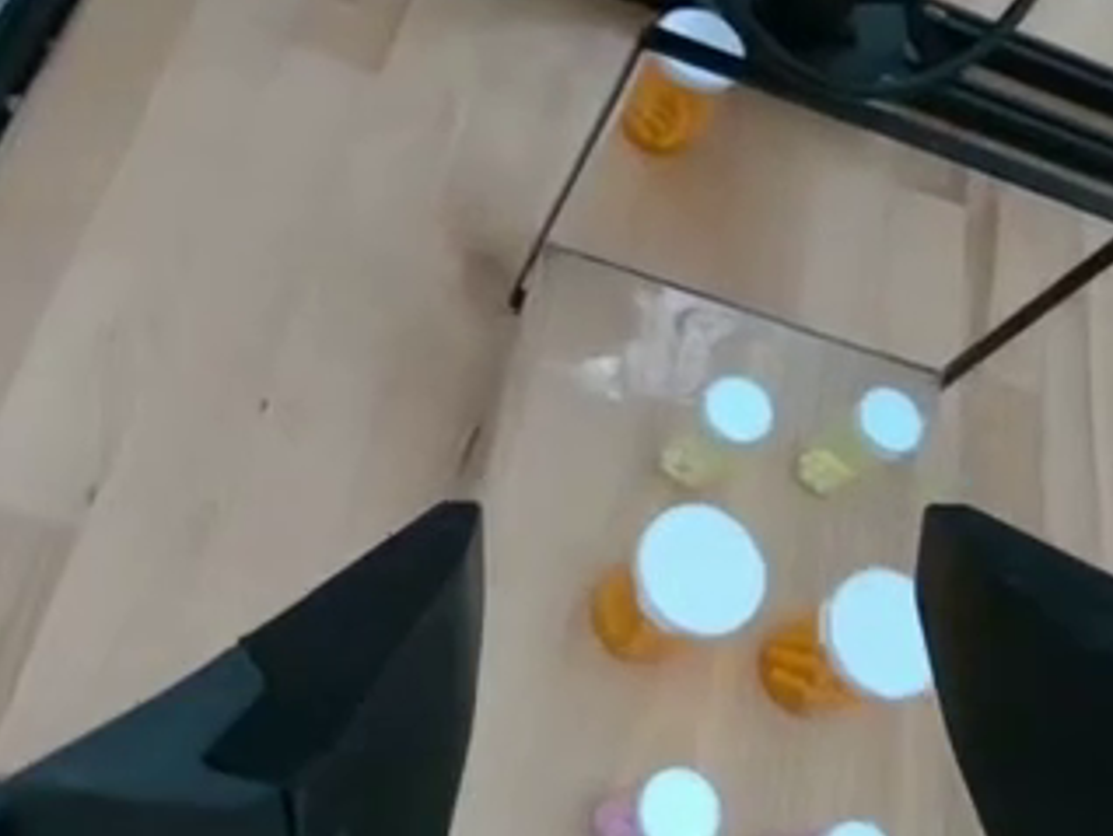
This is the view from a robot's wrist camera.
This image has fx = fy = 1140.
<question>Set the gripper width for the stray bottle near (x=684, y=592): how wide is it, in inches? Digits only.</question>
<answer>1.5</answer>
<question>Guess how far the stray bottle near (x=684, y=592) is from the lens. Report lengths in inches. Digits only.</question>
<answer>14.7</answer>
